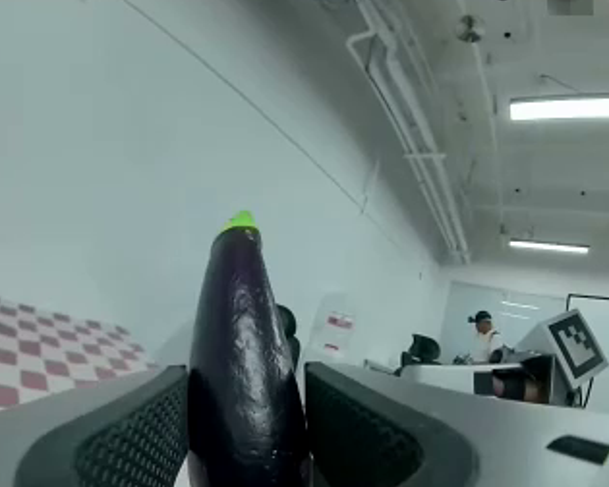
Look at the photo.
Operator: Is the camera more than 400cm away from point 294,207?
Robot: No.
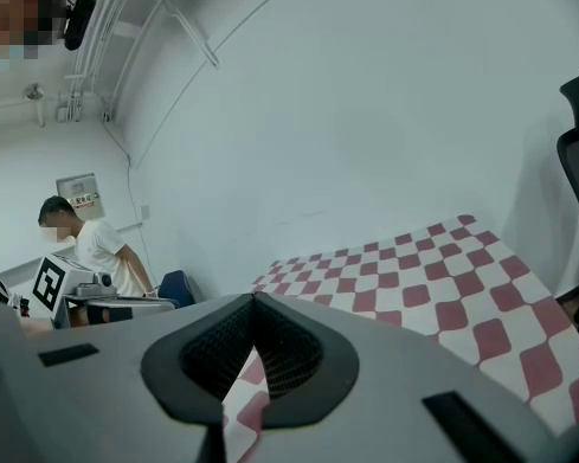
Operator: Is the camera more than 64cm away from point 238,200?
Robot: Yes.
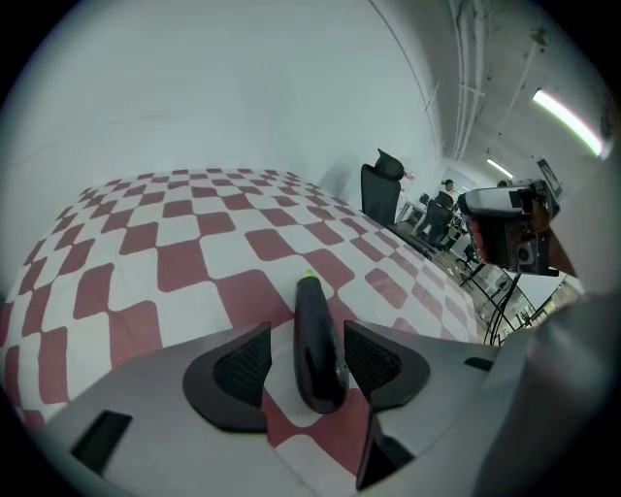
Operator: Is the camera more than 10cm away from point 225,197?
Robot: Yes.
